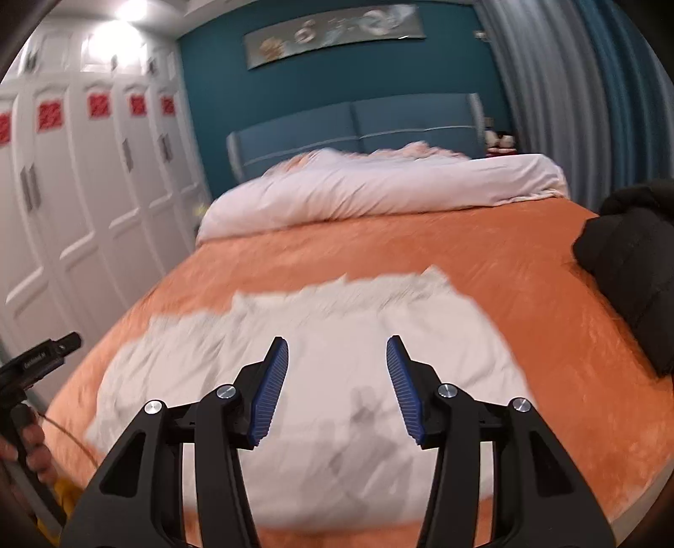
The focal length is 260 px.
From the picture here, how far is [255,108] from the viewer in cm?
172.1

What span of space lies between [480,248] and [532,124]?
167.0 cm

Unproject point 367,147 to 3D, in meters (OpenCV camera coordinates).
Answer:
(0.231, -0.895, 1.670)

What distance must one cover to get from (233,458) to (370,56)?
225.1 cm

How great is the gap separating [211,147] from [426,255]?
214.3cm

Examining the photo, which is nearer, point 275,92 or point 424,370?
point 424,370

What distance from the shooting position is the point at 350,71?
1.533 meters

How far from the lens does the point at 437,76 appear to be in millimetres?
1447

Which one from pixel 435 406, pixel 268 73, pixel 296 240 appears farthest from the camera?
pixel 268 73

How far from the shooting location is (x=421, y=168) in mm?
891

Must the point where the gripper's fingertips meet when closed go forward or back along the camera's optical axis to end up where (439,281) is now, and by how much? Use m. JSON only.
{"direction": "forward", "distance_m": 0.187}

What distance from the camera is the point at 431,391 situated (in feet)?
0.246

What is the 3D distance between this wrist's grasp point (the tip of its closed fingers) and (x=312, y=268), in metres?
0.549

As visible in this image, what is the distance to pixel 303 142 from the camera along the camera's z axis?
1702 mm

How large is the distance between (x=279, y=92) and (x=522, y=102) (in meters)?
1.937

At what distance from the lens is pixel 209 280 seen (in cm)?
75.6

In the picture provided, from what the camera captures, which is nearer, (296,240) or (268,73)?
(296,240)

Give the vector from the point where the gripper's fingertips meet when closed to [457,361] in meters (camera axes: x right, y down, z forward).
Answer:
(0.105, 0.038, 0.068)

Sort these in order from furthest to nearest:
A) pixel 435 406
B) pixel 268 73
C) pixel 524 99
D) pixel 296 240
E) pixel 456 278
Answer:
1. pixel 268 73
2. pixel 524 99
3. pixel 296 240
4. pixel 456 278
5. pixel 435 406

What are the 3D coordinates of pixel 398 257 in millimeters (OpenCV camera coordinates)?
(155, -41, 626)

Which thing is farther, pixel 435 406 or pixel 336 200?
pixel 336 200

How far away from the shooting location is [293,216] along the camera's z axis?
3.393ft

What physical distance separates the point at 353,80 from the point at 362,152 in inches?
24.36

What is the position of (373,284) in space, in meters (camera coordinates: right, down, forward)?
(0.050, 0.013, 0.338)

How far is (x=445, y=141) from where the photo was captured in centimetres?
153.9

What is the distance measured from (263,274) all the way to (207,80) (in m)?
2.175

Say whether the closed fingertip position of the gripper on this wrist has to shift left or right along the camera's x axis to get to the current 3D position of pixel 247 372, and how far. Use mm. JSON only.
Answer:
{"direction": "left", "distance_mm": 33}
